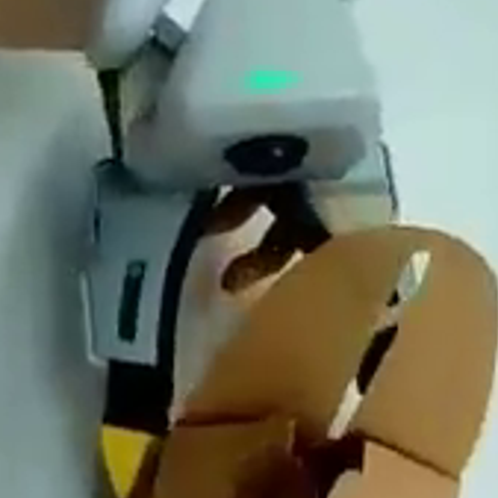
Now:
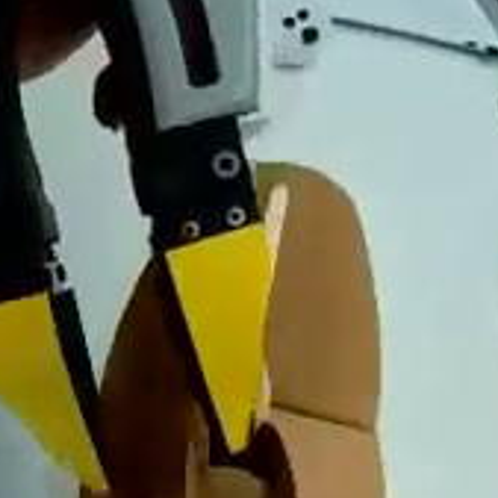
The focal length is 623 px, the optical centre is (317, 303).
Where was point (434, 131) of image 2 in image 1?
[485, 76]
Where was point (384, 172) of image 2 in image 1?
[432, 121]
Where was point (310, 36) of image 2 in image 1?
out of view
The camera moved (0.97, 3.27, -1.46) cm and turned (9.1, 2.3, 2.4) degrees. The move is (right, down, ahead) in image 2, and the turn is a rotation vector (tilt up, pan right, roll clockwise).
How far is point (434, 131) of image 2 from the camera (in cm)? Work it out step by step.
Match in image 1: (485, 76)
Lens distortion: too large to triangulate
Depth by eye ≈ 48.1 cm
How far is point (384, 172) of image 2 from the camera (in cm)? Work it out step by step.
Match in image 1: (432, 121)
Lens distortion: too large to triangulate
Depth by eye ≈ 43.0 cm
